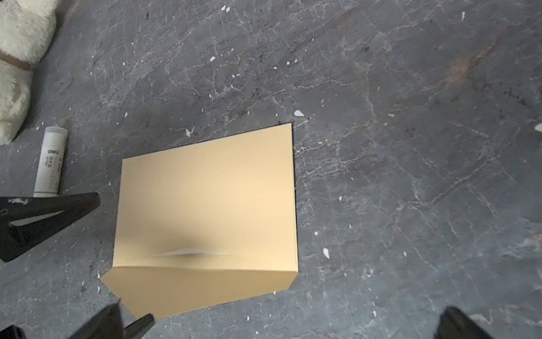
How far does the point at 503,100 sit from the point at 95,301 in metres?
0.412

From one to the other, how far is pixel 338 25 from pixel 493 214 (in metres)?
0.171

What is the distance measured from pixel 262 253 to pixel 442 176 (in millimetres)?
144

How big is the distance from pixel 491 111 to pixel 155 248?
30.5 centimetres

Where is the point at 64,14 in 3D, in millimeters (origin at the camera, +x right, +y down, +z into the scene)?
(-341, -242, 523)

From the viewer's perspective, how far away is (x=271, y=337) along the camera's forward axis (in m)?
0.254

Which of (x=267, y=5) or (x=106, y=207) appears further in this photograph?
(x=106, y=207)

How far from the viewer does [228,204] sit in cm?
29.1

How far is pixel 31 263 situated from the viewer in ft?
1.466

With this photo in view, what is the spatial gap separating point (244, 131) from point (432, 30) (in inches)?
6.71

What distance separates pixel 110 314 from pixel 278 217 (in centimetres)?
18.2

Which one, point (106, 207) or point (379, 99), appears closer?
point (379, 99)

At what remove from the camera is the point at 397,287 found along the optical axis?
212 millimetres

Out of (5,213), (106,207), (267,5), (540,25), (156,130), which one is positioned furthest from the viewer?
(106,207)

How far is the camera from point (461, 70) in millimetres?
206

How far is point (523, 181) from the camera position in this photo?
7.19 inches

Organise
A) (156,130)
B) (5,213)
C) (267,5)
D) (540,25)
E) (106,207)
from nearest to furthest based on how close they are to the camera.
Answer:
1. (540,25)
2. (5,213)
3. (267,5)
4. (156,130)
5. (106,207)

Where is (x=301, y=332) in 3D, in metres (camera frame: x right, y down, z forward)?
(0.022, 0.108, 0.242)

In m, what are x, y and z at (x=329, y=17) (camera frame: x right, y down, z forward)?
(0.050, -0.123, 0.263)

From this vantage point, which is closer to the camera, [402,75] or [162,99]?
[402,75]

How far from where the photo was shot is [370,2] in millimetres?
245

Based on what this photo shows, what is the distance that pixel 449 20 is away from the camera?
21.3 centimetres

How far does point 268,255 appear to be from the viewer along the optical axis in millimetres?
264
